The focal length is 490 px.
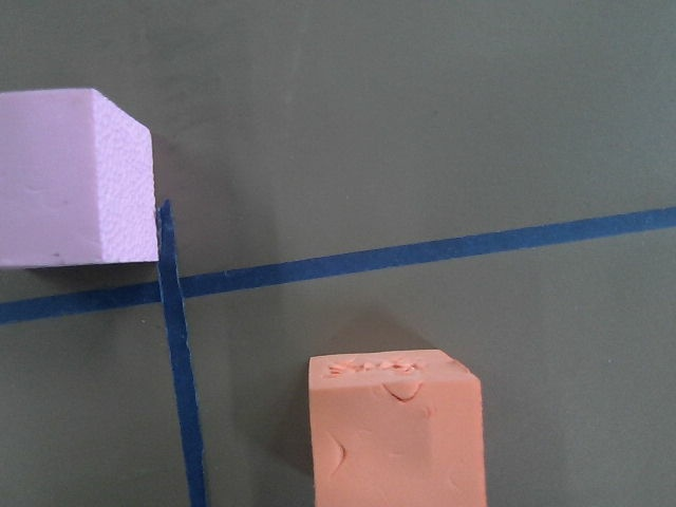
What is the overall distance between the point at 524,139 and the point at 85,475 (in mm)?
260

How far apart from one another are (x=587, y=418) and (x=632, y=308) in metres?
0.06

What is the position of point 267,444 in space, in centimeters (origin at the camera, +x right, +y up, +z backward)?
(-3.3, -8.8, -23.0)

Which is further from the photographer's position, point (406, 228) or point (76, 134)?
point (406, 228)

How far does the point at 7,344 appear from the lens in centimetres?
22.3

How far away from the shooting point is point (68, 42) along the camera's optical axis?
0.739 feet

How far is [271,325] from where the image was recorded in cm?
23.0

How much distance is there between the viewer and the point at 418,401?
173mm

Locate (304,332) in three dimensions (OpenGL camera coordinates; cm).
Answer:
(-1.6, -3.6, -23.1)

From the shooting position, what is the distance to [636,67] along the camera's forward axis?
0.788 feet

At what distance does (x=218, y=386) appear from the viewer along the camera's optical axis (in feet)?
0.75

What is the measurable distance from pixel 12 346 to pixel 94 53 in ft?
0.46

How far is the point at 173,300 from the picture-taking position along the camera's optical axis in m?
0.23

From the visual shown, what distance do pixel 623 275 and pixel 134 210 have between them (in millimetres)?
228

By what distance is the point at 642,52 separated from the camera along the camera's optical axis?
9.47 inches

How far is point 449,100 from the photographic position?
0.23 meters

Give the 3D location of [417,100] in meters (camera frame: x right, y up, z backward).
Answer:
(0.038, 0.074, -0.235)

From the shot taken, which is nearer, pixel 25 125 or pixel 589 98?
pixel 25 125

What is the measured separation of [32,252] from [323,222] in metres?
0.12

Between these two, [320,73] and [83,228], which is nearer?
[83,228]

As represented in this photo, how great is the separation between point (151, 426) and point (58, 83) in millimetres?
163
